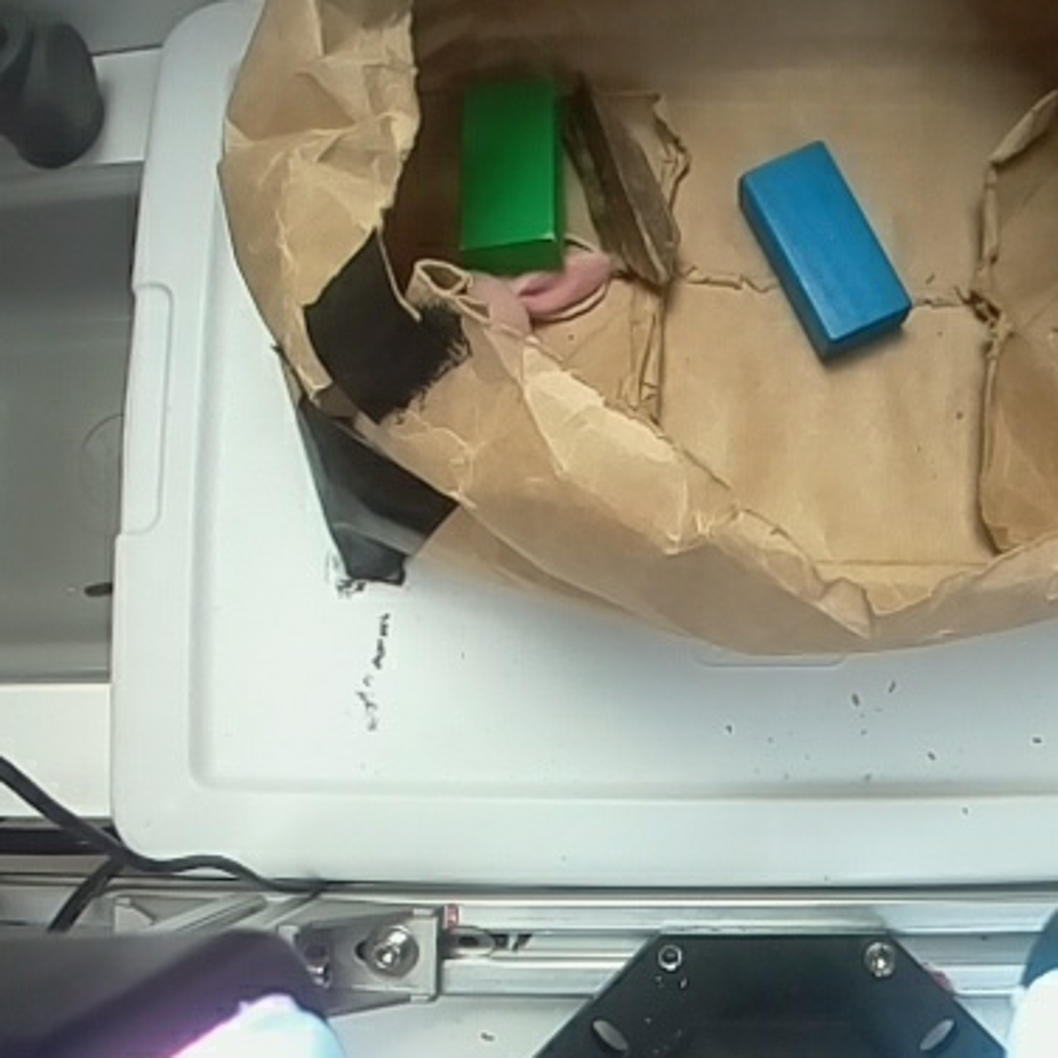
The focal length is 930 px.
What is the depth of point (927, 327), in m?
0.291
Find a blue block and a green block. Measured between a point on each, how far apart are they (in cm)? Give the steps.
Blue block: pixel (837, 274), depth ≈ 27.8 cm
Green block: pixel (510, 226), depth ≈ 27.1 cm
Gap in the image plane ≈ 9.8 cm
Depth gap = 27.8 − 27.1 = 0.7 cm
Distance = √(gap in the image plane² + depth gap²) = √(9.8² + 0.7²) = 9.8 cm
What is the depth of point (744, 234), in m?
0.295
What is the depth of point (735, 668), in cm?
28.5
